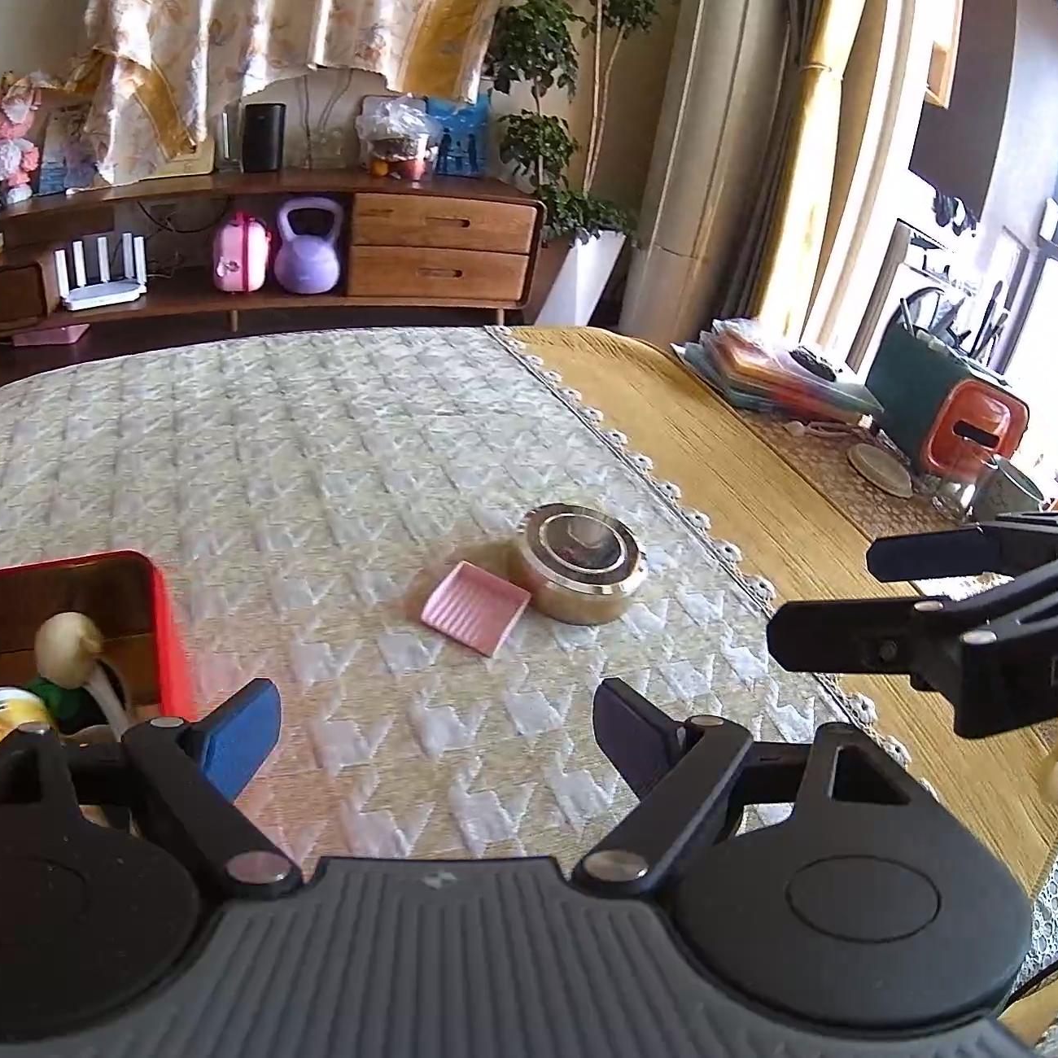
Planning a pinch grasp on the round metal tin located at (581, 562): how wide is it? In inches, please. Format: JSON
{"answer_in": 2.7}
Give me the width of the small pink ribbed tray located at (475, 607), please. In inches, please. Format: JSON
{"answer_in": 1.8}
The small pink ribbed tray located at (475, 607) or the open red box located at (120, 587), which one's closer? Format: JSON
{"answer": "open red box"}
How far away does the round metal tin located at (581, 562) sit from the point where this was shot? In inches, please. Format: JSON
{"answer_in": 12.4}
